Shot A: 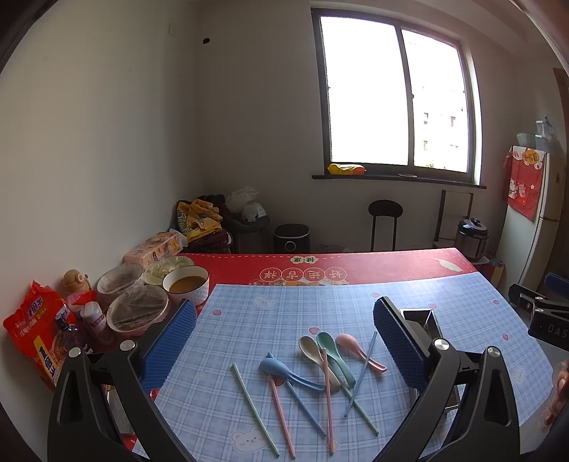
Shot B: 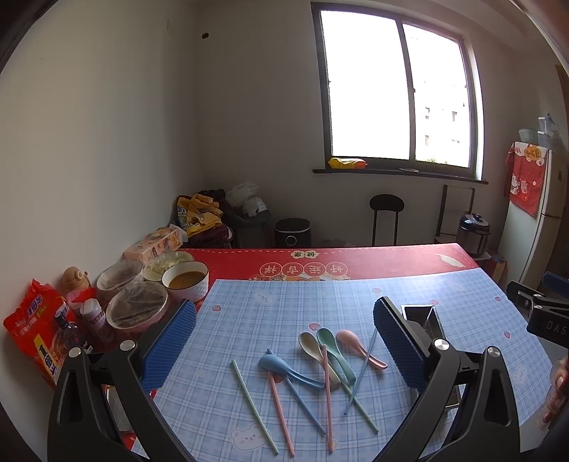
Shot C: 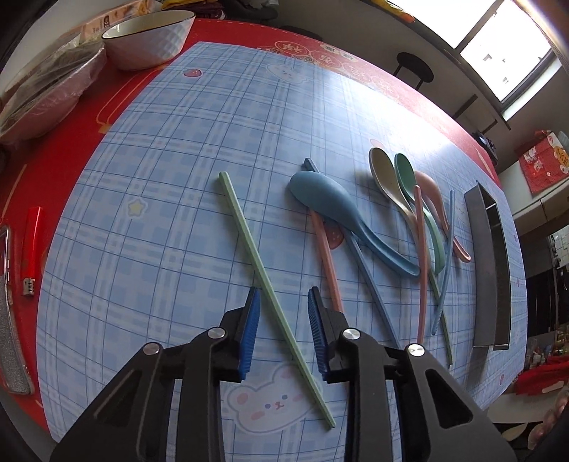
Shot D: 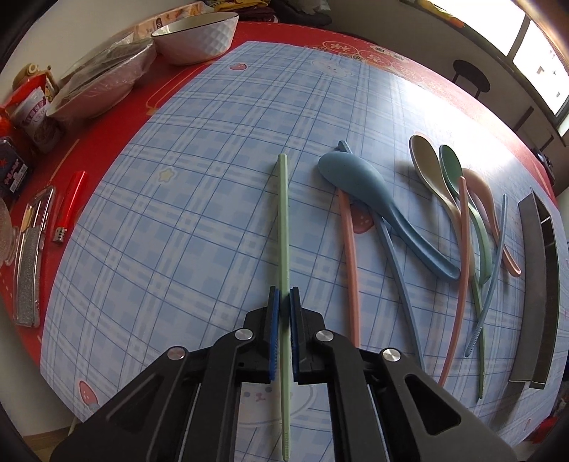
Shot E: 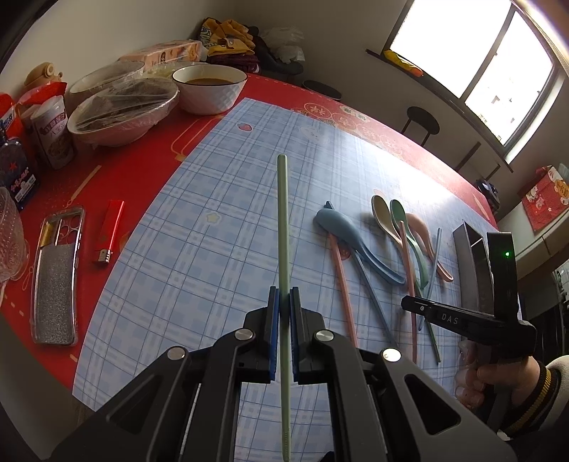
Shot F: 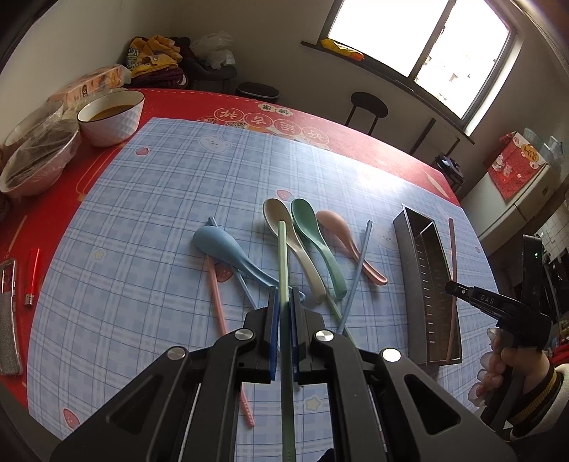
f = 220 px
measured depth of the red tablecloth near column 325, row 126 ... 55.8 cm.
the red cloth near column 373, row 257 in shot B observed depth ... 74.2 cm.
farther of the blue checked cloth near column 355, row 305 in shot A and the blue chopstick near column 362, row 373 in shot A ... The blue checked cloth.
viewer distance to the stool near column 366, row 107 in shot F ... 108.3 cm.
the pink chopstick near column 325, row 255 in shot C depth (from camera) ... 16.7 cm.
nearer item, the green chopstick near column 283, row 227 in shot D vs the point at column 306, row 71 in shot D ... The green chopstick near column 283, row 227 in shot D.
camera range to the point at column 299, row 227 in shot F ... 29.2 cm.
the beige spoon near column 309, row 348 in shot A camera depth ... 42.5 cm.
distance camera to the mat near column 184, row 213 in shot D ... 15.1 cm.
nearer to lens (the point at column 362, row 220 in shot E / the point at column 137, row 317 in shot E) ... The point at column 137, row 317 in shot E.
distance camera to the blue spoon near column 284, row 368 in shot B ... 37.0 cm.
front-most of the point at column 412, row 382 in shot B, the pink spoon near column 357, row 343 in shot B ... The point at column 412, row 382 in shot B.
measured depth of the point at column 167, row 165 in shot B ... 103.2 cm.
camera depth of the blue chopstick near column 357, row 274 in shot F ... 27.7 cm.
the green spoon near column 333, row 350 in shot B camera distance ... 40.4 cm.
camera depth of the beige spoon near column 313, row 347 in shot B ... 41.8 cm.
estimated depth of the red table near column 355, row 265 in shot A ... 74.6 cm.
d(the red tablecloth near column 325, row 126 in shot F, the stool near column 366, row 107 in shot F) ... 80.2 cm.
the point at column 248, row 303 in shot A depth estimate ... 59.6 cm.
